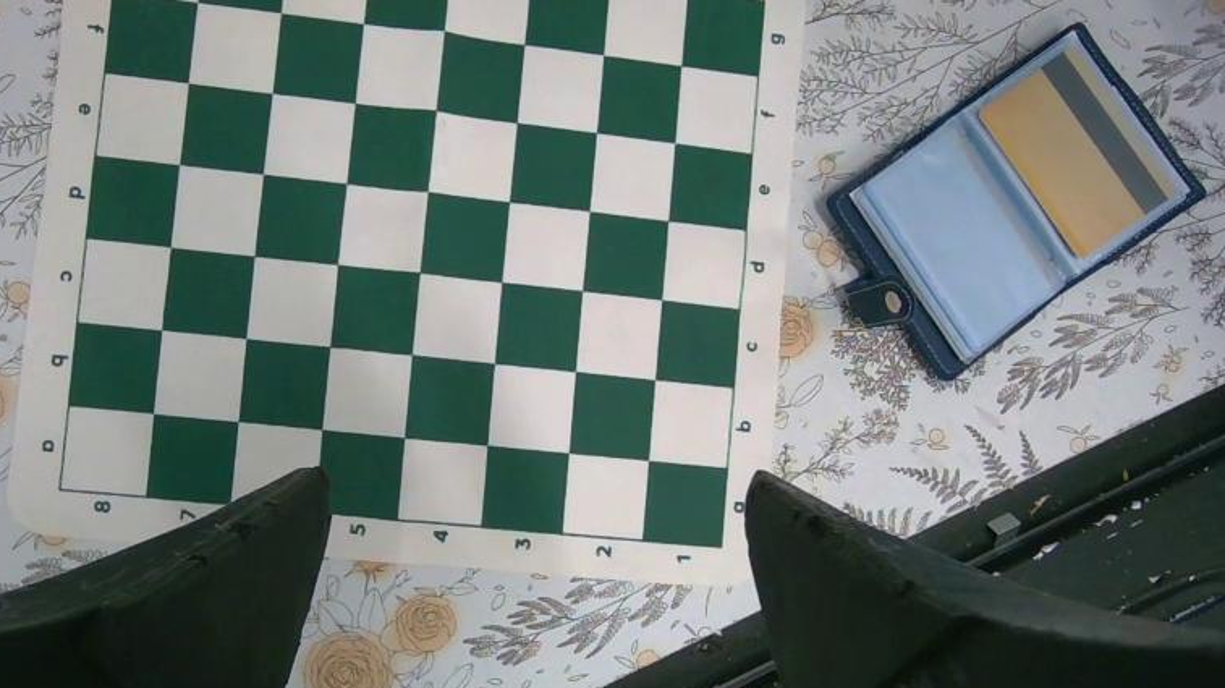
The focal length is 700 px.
The card holder at [1041, 178] — how long is it?
Answer: The estimated length of the card holder at [1041, 178] is 169 millimeters.
The card holder at [1041, 178]: how wide?
Answer: Side to side, the width of the card holder at [1041, 178] is about 99 millimeters.
Give the 3D distance separating the chessboard at [411, 246] and the card holder at [1041, 178].
Answer: Between the chessboard at [411, 246] and the card holder at [1041, 178], the distance is 296 millimeters.
